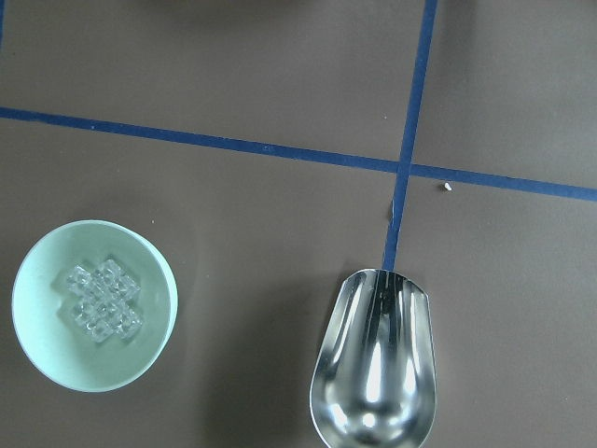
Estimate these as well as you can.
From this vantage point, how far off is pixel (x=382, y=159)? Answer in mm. ~372 millimeters
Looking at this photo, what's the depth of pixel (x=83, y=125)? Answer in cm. ~40.2 centimeters
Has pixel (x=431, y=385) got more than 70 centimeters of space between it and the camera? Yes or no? no
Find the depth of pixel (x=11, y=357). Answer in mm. ~405 millimeters
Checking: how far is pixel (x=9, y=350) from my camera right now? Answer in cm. ~40.5 centimeters
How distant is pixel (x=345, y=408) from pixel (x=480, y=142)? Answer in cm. ~24.7 centimeters
